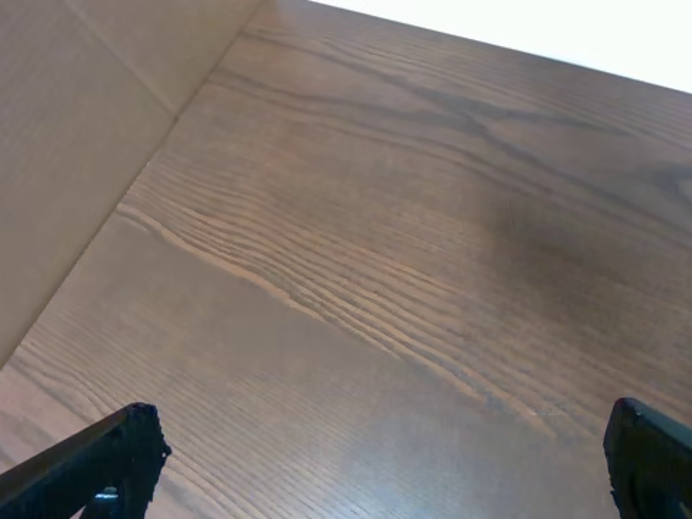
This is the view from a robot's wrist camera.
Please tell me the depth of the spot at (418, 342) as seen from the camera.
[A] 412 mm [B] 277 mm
A
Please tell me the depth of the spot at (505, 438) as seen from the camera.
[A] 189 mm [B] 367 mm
B
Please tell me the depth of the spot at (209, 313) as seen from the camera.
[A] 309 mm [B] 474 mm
B
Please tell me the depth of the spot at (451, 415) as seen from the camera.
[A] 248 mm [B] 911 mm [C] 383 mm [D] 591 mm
C
